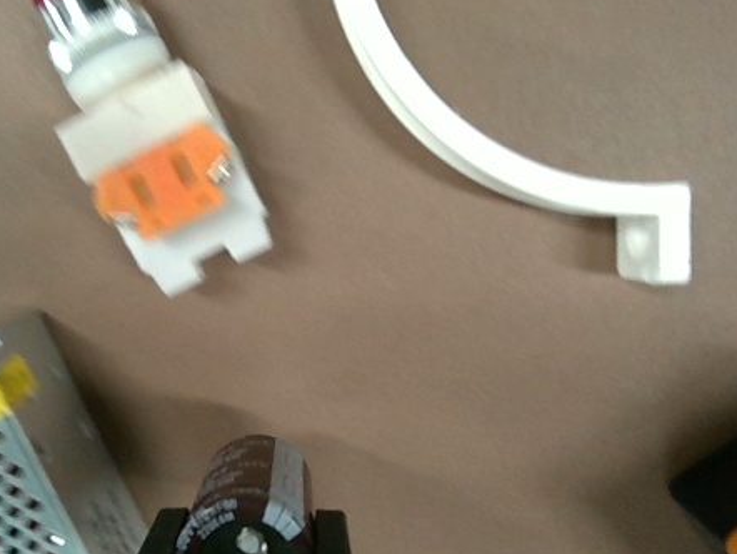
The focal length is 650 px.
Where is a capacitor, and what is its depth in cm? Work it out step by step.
Position in the image: (245, 524)
Edges: (180, 532), (312, 532)
Size in the image = 312 - 180 = 132 px
Actual size ≈ 2.8 cm
Distance = focal length × actual size / size in the image = 650 × 2.8 / 132 = 13.8 cm
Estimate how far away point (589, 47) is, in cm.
17.5
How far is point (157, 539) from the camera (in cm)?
14.5
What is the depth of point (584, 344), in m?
0.193
